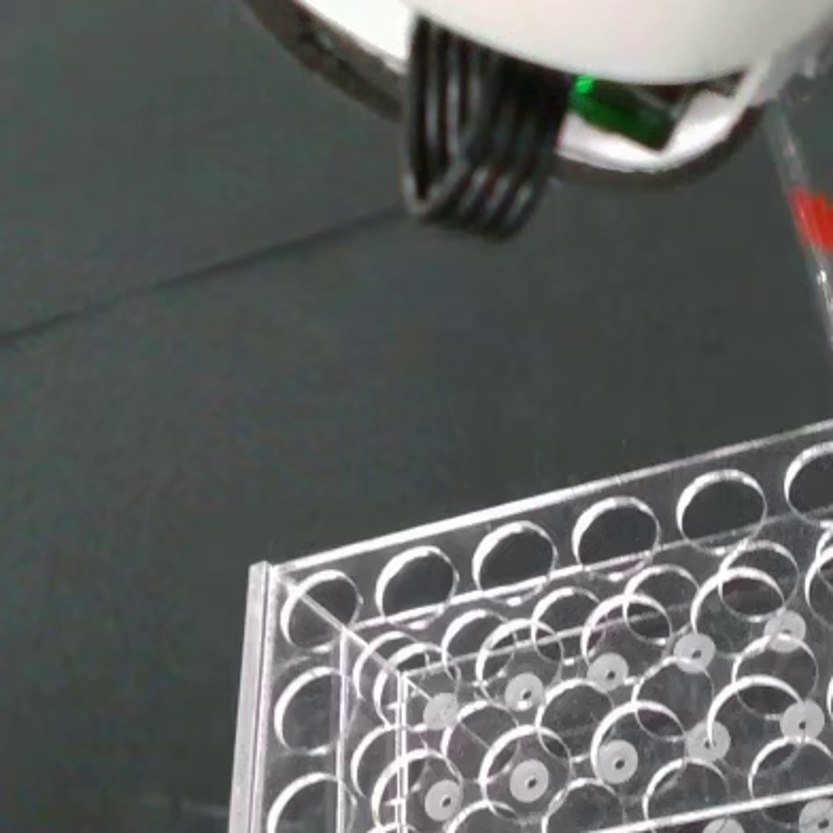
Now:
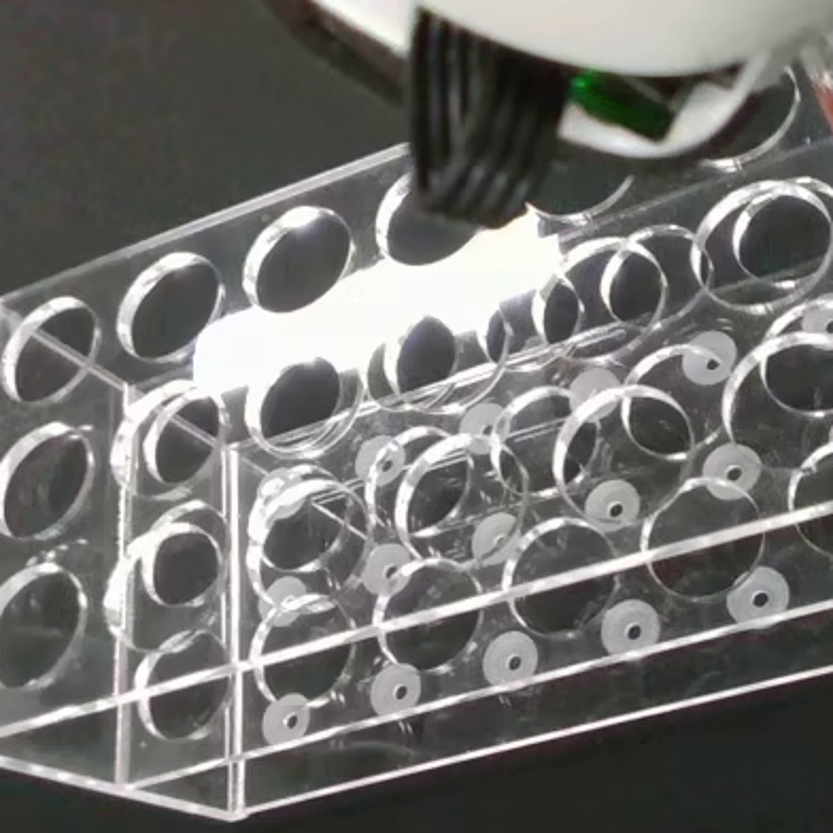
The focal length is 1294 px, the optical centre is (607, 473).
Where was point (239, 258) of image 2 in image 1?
[468, 554]
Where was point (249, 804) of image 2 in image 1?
out of view
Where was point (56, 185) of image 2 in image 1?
[247, 440]
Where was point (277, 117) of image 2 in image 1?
[437, 404]
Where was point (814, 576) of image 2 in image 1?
out of view
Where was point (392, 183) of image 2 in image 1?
[582, 511]
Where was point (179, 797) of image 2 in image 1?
out of view
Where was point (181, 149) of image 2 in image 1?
[356, 421]
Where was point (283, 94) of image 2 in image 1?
[442, 386]
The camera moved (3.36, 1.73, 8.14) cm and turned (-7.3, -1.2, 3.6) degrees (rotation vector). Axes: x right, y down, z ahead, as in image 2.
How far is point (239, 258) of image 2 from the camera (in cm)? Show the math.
Match in image 1: (468, 554)
Lens distortion: small
With the camera's turn undone = (468, 554) rotated by (7.3, 1.2, -3.6) degrees = (496, 397)
Shift in x = 496 - 239 = 257 px
Pixels from centre = 496 - 607 = -111 px
Depth = (focal length * move right - pixels from centre * move ahead) / shift = (1294 * 3.36 - (-111) * 8.14) / 257 = (4347.84 - (-903.54)) / 257 = 5251.38 / 257 = 20.4 cm
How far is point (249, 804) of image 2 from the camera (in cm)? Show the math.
Match in image 1: out of view, so can't triangulate
Depth ~ 24.9 cm
